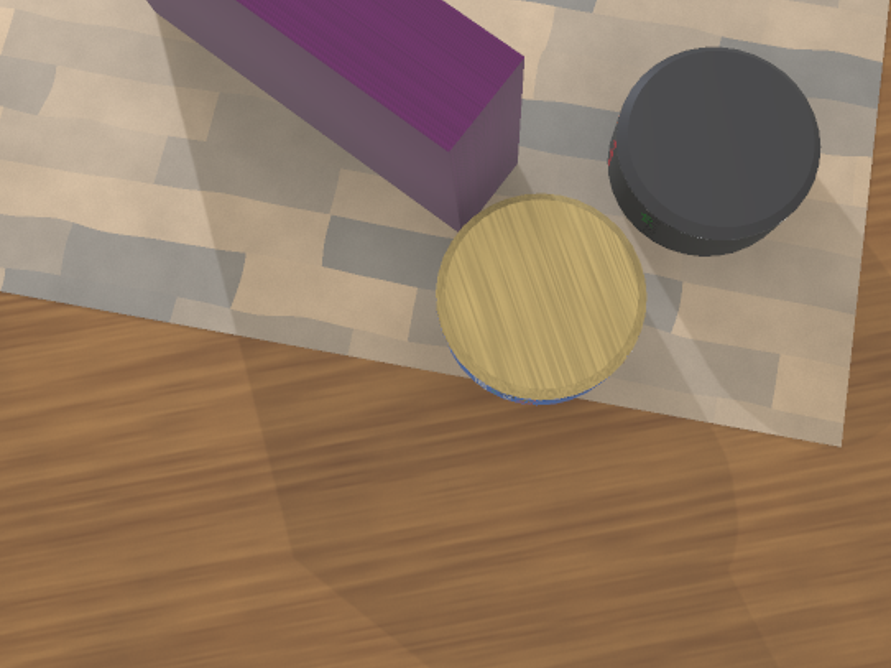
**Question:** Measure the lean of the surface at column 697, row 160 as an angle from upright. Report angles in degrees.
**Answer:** 90

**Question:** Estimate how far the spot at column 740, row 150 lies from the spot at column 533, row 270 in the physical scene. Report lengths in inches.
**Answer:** 4

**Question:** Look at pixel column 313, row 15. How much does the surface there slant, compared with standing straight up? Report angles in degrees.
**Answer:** 90

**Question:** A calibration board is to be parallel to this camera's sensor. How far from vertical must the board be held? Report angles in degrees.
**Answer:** 80

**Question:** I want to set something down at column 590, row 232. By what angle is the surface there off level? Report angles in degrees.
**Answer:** 0

